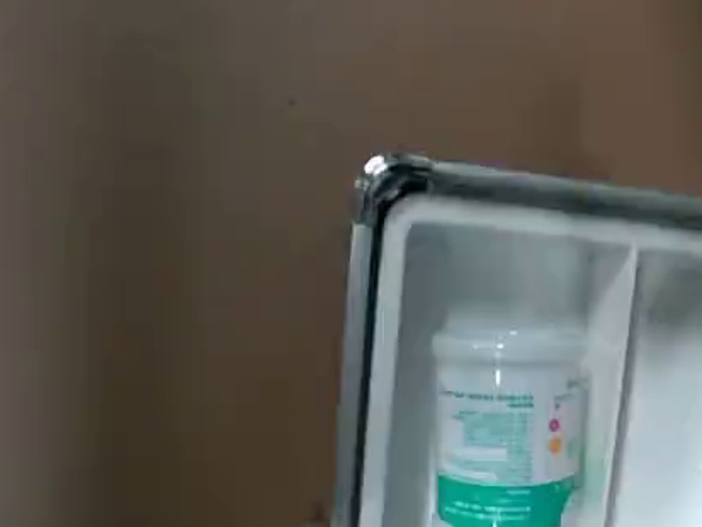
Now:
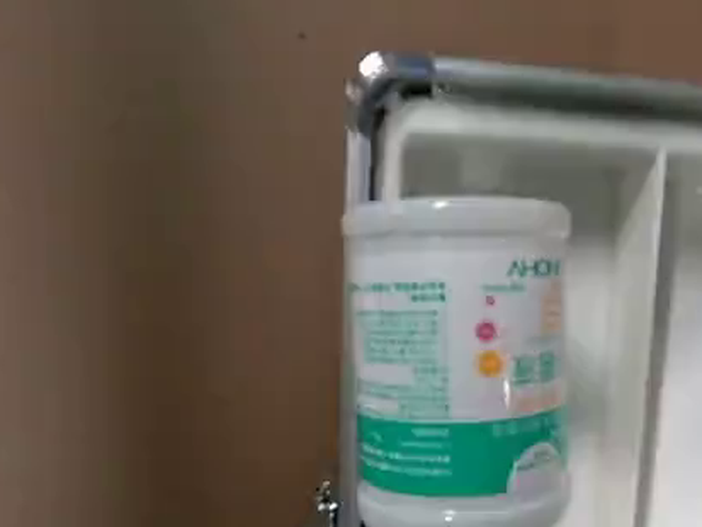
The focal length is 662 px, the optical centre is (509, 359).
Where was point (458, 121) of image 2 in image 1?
[453, 214]
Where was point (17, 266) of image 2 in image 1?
[5, 308]
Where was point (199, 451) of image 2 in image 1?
[177, 492]
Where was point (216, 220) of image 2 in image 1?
[206, 271]
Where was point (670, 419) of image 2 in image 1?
[630, 474]
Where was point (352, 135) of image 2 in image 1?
[356, 223]
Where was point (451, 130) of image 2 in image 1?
[451, 224]
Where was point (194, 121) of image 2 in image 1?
[189, 178]
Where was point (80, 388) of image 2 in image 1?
[61, 429]
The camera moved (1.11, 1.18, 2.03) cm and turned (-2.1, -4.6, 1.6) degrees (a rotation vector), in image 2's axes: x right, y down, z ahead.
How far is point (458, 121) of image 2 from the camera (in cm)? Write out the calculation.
In image 1: (453, 214)
Lens distortion: small
Without the rotation = (453, 214) rotated by (2.1, 4.6, -1.6) degrees = (502, 190)
Parallax in y = 190 - 121 = 69 px
Pixels from centre = 190 - 359 = -169 px
Depth = (focal length * move down - pixels from centre * move ahead) / parallax = (662 * 1.18 - (-169) * 2.03) / 69 = (781.16 - (-343.07)) / 69 = 1124.23 / 69 = 16.3 cm
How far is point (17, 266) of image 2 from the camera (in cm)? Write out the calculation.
In image 1: (5, 308)
Lens distortion: too large to triangulate
Estimated depth ~ 25.4 cm
